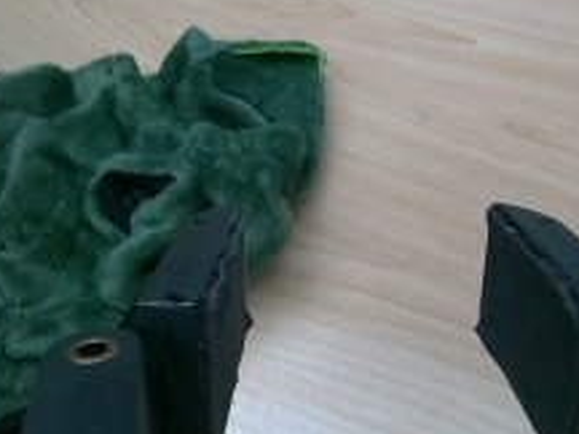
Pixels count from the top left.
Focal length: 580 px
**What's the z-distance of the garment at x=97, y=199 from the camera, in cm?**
23.3

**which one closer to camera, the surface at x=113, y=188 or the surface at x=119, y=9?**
surface at x=113, y=188

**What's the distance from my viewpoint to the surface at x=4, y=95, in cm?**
26.4

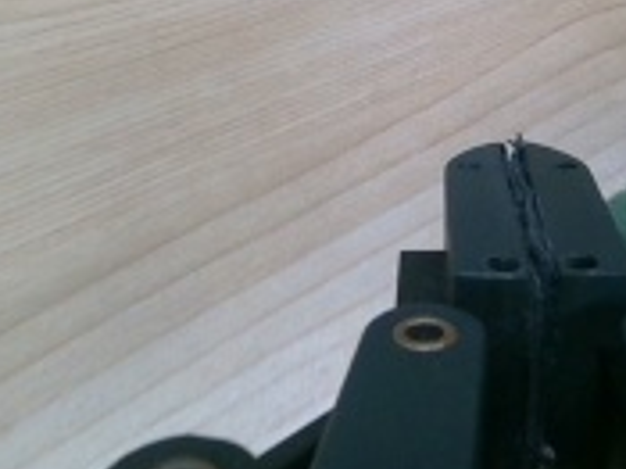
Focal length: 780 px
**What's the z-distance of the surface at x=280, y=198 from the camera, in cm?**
21.0

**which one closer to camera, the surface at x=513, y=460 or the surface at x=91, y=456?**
surface at x=513, y=460

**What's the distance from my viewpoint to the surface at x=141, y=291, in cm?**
20.0

